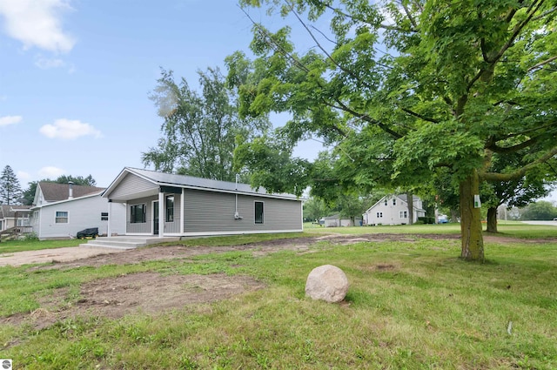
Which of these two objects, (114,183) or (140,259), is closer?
(140,259)

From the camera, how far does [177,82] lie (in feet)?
81.8

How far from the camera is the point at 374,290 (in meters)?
4.17

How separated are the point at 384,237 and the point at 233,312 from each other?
41.1 ft

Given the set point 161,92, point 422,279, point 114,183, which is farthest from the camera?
point 161,92

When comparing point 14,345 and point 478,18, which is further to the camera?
point 478,18

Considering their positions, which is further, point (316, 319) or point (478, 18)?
point (478, 18)

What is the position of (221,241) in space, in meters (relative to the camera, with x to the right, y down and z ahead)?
(-2.68, 2.66, 12.93)

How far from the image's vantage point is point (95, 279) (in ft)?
17.6

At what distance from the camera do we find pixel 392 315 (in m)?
3.18

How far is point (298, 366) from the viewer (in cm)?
220

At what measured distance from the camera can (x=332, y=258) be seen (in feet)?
24.2

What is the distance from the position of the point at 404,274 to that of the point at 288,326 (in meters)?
3.32

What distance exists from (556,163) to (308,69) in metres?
6.06

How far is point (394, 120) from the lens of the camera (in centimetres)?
583

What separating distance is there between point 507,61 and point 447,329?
5.32m

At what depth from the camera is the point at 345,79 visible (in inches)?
226

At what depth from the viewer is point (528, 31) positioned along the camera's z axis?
241 inches

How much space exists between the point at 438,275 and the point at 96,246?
1475 cm

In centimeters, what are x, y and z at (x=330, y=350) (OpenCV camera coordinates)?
(46, 146, 244)

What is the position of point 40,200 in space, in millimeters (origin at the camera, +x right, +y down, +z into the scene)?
(-25134, 1654, 29062)

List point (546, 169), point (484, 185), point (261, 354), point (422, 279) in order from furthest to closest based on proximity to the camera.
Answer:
point (484, 185) → point (546, 169) → point (422, 279) → point (261, 354)

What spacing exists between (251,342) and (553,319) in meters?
3.34
